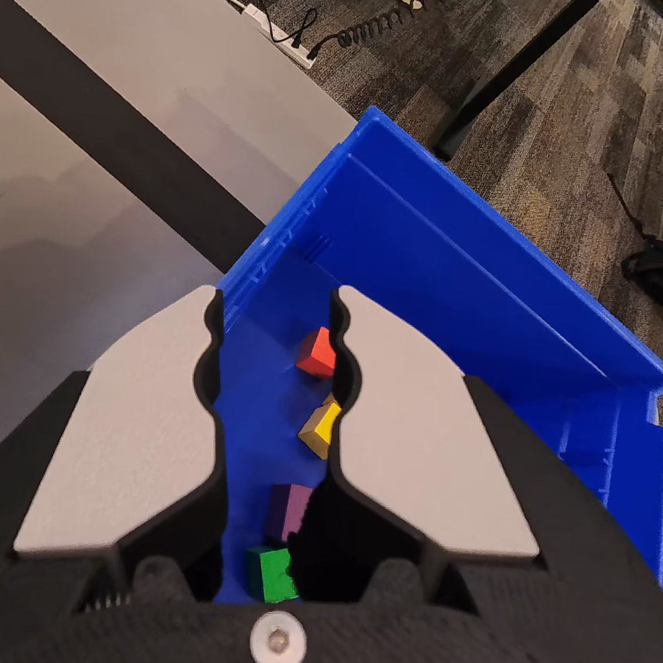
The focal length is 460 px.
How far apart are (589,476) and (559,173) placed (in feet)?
6.803

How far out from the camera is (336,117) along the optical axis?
35.8cm

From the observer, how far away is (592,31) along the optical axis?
2.754 metres

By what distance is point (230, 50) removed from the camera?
0.327m

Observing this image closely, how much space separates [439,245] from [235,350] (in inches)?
4.86

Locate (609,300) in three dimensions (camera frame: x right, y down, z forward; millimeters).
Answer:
(1030, -124, 1869)

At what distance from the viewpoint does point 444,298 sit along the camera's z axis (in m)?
0.278

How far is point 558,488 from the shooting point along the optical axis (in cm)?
7.6

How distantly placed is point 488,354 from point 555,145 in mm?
2144

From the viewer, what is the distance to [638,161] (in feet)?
7.986

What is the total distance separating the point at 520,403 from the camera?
0.318m

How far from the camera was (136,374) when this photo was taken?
8.9cm

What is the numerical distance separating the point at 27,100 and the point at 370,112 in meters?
0.191

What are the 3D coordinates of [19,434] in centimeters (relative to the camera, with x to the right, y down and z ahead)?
(-5.4, 1.7, 7.4)

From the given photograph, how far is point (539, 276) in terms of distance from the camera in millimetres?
245

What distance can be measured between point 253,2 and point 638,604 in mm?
1793

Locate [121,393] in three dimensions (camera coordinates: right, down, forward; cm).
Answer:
(-4.0, 1.2, 8.4)

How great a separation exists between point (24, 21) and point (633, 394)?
16.02 inches
